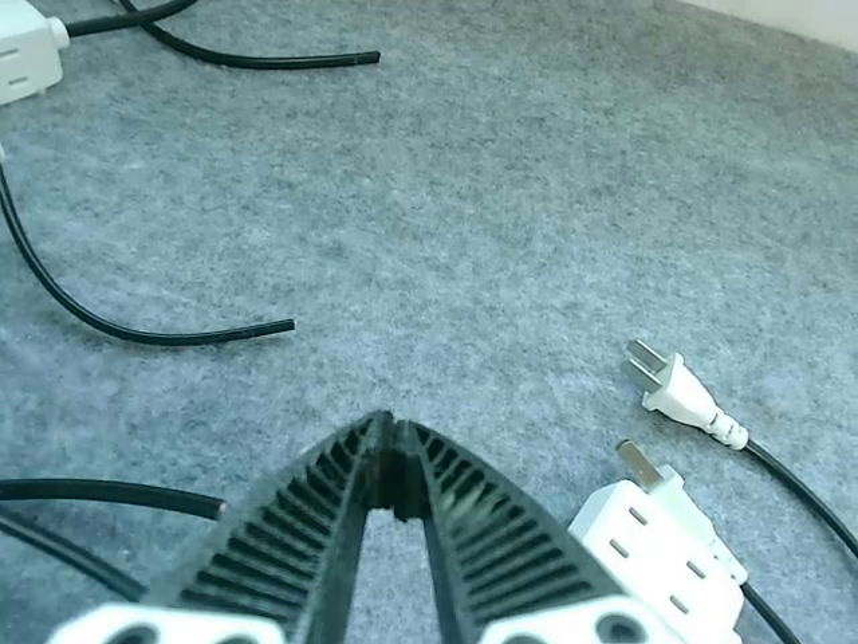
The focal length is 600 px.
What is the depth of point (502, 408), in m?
0.213
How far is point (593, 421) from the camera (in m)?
0.219
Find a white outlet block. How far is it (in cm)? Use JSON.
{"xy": [660, 544], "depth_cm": 18.1}
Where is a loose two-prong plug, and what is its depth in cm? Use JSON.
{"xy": [677, 389], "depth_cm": 22.0}
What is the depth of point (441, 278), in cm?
23.7
